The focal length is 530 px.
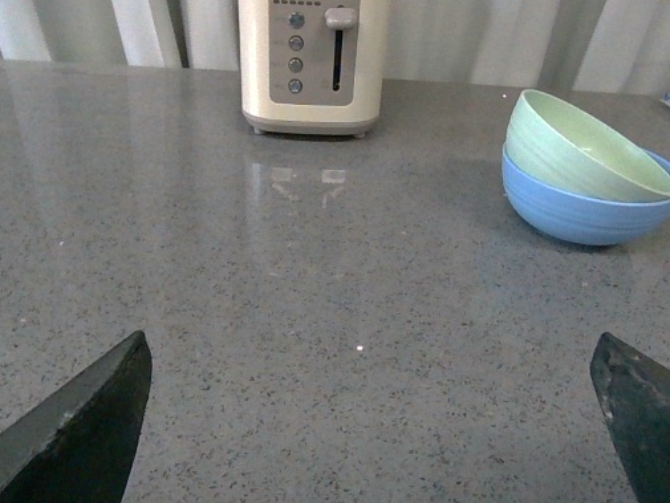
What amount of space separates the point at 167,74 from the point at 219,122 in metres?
0.216

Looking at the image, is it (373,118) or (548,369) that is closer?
(548,369)

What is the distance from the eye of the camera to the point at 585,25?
747 millimetres

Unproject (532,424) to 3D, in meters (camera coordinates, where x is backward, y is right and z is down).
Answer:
(-0.274, 0.100, 0.088)

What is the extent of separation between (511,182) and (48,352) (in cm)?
33.3

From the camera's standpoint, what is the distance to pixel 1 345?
29.4 centimetres

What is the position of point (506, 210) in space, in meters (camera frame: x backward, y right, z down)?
(-0.459, 0.147, -0.036)

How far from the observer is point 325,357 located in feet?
0.995

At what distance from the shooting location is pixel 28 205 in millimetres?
428

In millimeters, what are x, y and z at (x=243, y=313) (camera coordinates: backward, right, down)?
(-330, -57, 39)

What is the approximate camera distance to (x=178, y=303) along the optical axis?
334mm

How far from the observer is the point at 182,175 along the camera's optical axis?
0.488 meters

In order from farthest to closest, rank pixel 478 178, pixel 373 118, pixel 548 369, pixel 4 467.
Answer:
1. pixel 373 118
2. pixel 478 178
3. pixel 548 369
4. pixel 4 467

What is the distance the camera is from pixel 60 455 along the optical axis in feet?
0.228

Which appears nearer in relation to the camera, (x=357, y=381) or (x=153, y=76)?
(x=357, y=381)

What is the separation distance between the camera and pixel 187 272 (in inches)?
14.23

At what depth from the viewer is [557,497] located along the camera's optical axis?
9.47 inches

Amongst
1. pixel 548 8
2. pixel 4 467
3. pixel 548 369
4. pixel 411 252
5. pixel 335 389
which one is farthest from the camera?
pixel 548 8

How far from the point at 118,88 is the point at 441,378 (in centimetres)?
60.4

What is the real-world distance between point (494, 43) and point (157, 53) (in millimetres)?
488

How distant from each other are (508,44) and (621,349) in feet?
2.465

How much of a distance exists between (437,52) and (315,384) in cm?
62.1

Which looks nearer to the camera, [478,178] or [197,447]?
[197,447]
